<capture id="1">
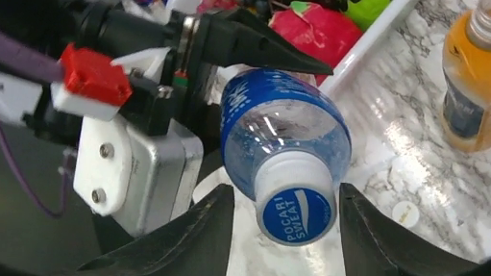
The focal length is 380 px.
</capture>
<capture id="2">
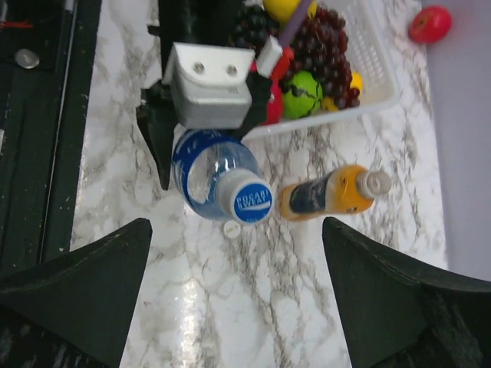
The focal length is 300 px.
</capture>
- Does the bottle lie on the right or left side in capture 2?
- Right
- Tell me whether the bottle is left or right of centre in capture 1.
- Right
